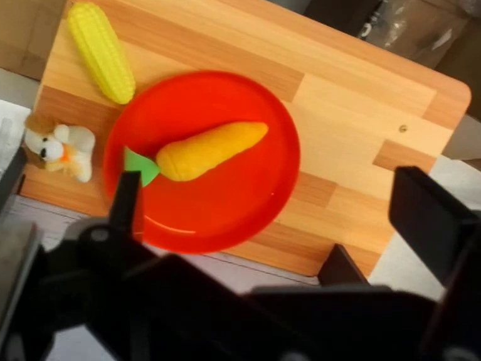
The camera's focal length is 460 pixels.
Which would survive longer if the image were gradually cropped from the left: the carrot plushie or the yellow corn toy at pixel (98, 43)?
The carrot plushie.
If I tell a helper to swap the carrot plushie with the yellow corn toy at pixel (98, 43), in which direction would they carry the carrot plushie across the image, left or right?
Left.
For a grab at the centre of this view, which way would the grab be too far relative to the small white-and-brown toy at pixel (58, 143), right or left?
Right.
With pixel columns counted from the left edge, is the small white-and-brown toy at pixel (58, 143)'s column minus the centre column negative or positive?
Negative.
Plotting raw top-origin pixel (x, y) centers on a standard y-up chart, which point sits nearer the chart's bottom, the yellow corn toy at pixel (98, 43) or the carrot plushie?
The yellow corn toy.
